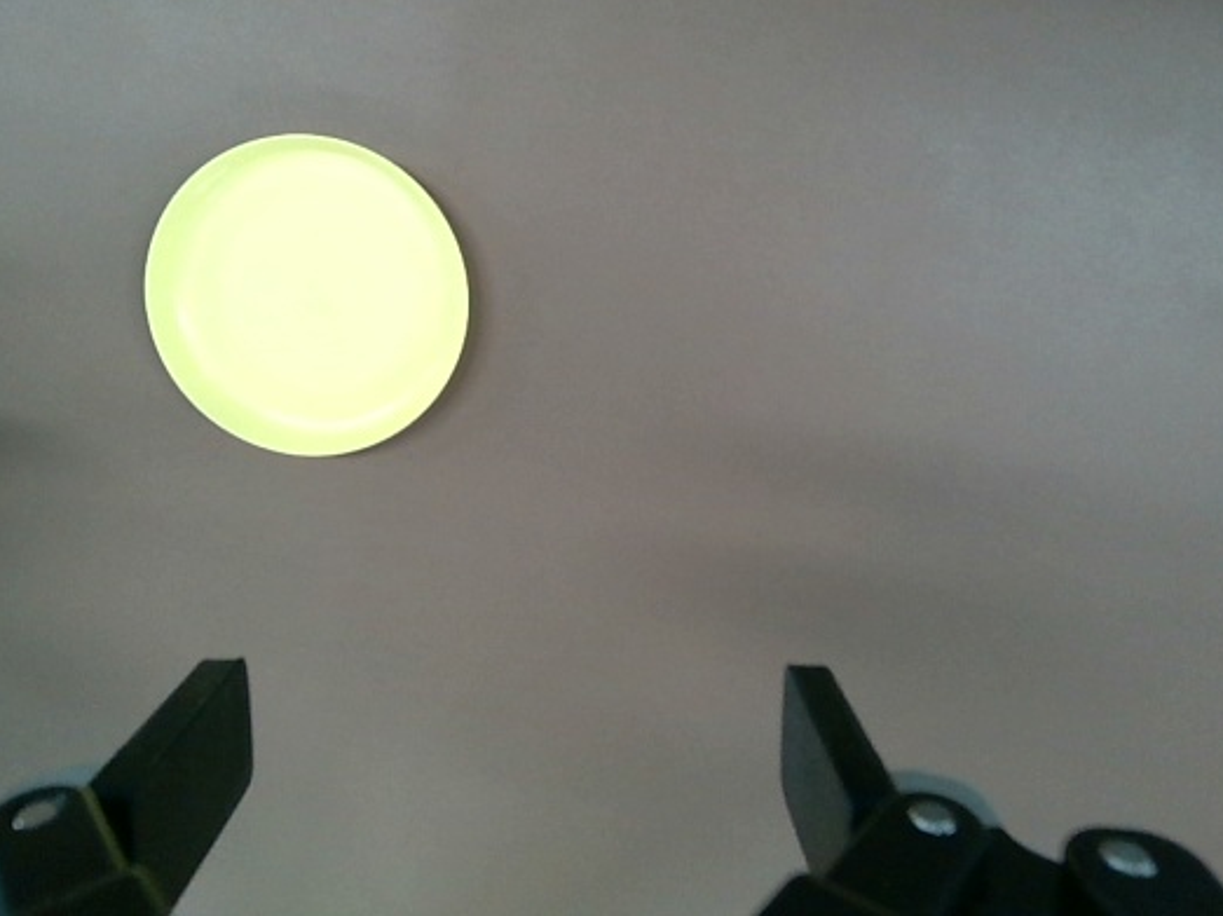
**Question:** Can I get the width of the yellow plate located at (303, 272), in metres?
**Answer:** About 0.183 metres.

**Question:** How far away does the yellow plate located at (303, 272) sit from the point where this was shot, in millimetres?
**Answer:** About 523 millimetres.

